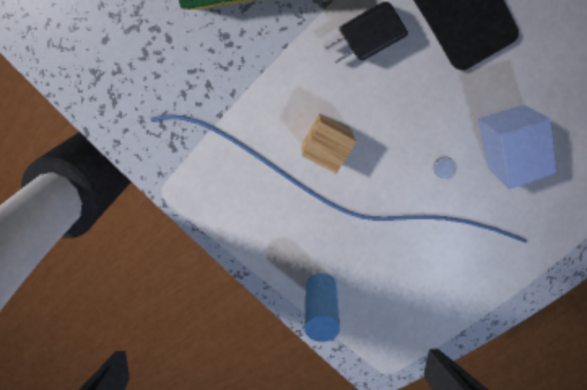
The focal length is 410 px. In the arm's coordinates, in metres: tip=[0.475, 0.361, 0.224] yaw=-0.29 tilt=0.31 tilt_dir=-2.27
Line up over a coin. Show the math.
Coin: at (444, 168)
Where the gripper would land: (297, 122)
Gap right in the picture: about 0.132 m
Gap up in the picture: about -0.027 m
Picture right, in the arm's axes = (cos(yaw), sin(yaw)) = (cos(-0.29), sin(-0.29)) = (0.958, -0.286)
Picture up, in the arm's axes = (-sin(yaw), cos(yaw)) = (0.286, 0.958)
Move = gap right * picture right + gap up * picture up = 0.132 * (0.958, -0.286) + (-0.027) * (0.286, 0.958) = (0.119, -0.064) m
Goal = tip + move = (0.475, 0.361) + (0.119, -0.064) = (0.594, 0.297) m
Distance to move = sqrt(0.119^2 + (-0.064)^2) = 0.135 m
Lined up before the move (within 0.02 m)? 0.135 >= 0.02, so no
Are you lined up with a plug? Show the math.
Plug: at (371, 31)
Where the gripper would land: (297, 122)
Gap right in the picture: about 0.051 m
Gap up in the picture: about 0.080 m
Picture right, in the arm's axes = (cos(yaw), sin(yaw)) = (cos(-0.29), sin(-0.29)) = (0.958, -0.286)
Picture up, in the arm's axes = (-sin(yaw), cos(yaw)) = (0.286, 0.958)
Move = gap right * picture right + gap up * picture up = 0.051 * (0.958, -0.286) + 0.080 * (0.286, 0.958) = (0.072, 0.062) m
Goal = tip + move = (0.475, 0.361) + (0.072, 0.062) = (0.547, 0.423) m
Distance to move = sqrt(0.072^2 + 0.062^2) = 0.095 m
Lined up (within 0.02 m)? 0.095 >= 0.02, so no
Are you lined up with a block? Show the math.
Block: at (327, 143)
Where the gripper would land: (297, 122)
Gap right in the picture: about 0.024 m
Gap up in the picture: about -0.007 m
Picture right, in the arm's axes = (cos(yaw), sin(yaw)) = (cos(-0.29), sin(-0.29)) = (0.958, -0.286)
Picture up, in the arm's axes = (-sin(yaw), cos(yaw)) = (0.286, 0.958)
Move = gap right * picture right + gap up * picture up = 0.024 * (0.958, -0.286) + (-0.007) * (0.286, 0.958) = (0.021, -0.014) m
Goal = tip + move = (0.475, 0.361) + (0.021, -0.014) = (0.496, 0.347) m
Distance to move = sqrt(0.021^2 + (-0.014)^2) = 0.025 m
Lined up (within 0.02 m)? 0.025 >= 0.02, so no
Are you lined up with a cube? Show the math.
Cube: at (517, 145)
Where the gripper would land: (297, 122)
Gap right in the picture: about 0.172 m
Gap up in the picture: about 0.015 m (as if seen from straight overhead; perspective puts the point's pixel below the landing spot)
Picture right, in the arm's axes = (cos(yaw), sin(yaw)) = (cos(-0.29), sin(-0.29)) = (0.958, -0.286)
Picture up, in the arm's axes = (-sin(yaw), cos(yaw)) = (0.286, 0.958)
Move = gap right * picture right + gap up * picture up = 0.172 * (0.958, -0.286) + 0.015 * (0.286, 0.958) = (0.169, -0.035) m
Goal = tip + move = (0.475, 0.361) + (0.169, -0.035) = (0.644, 0.326) m
Distance to move = sqrt(0.169^2 + (-0.035)^2) = 0.173 m
Lined up (within 0.02 m)? 0.173 >= 0.02, so no
